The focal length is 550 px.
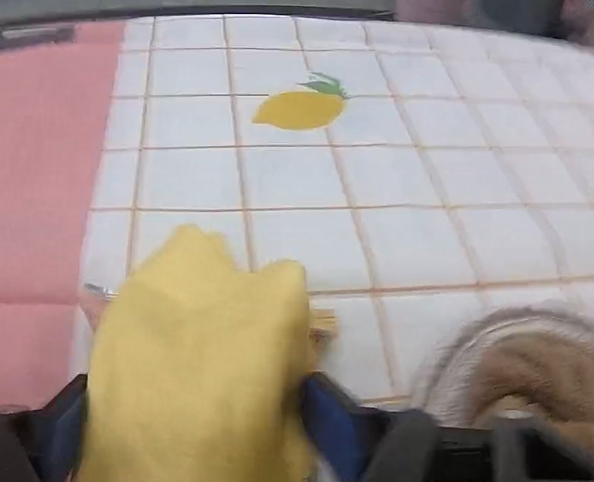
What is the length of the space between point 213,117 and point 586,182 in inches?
8.36

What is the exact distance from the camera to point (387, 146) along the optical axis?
282 mm

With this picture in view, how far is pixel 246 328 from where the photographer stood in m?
0.137

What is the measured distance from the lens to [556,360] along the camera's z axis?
148 mm

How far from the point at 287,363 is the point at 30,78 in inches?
10.04

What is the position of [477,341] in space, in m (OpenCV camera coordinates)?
(0.072, 0.039, 0.207)

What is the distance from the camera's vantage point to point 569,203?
269 mm

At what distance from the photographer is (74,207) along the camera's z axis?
9.00 inches

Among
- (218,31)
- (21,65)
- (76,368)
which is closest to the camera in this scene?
(76,368)

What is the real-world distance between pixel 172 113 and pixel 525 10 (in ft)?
4.540

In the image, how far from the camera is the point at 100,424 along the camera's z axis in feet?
0.381

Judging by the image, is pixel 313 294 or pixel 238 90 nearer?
pixel 313 294

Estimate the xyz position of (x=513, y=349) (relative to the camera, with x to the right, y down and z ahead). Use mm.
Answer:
(66, 32, 154)

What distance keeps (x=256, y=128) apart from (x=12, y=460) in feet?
0.745

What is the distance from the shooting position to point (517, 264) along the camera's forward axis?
9.30 inches

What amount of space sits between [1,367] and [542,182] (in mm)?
272

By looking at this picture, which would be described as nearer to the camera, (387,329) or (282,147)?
(387,329)

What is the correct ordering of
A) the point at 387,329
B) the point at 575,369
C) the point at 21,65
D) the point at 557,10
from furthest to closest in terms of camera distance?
the point at 557,10 > the point at 21,65 > the point at 387,329 > the point at 575,369

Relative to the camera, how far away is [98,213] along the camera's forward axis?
8.98 inches

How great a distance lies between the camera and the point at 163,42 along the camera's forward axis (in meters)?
0.329

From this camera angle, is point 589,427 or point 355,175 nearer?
point 589,427

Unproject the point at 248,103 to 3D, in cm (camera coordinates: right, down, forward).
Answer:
(-2.5, -7.5, 29.3)

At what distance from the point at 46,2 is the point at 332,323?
1412 millimetres
